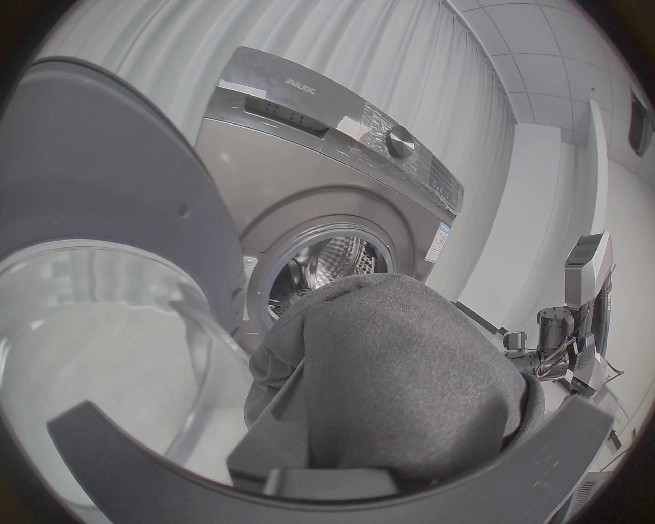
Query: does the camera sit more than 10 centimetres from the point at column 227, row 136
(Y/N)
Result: Y.
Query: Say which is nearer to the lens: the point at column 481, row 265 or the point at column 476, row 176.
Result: The point at column 476, row 176.
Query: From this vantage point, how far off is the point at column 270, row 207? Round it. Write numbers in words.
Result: Twenty-five centimetres.
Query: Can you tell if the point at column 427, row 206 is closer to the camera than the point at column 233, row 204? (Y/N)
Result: N.
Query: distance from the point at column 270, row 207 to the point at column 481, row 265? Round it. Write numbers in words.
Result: Two hundred sixty-eight centimetres.
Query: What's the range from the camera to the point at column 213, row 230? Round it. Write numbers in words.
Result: Fourteen centimetres.
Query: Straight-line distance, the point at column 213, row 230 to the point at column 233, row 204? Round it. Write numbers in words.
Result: Ten centimetres.
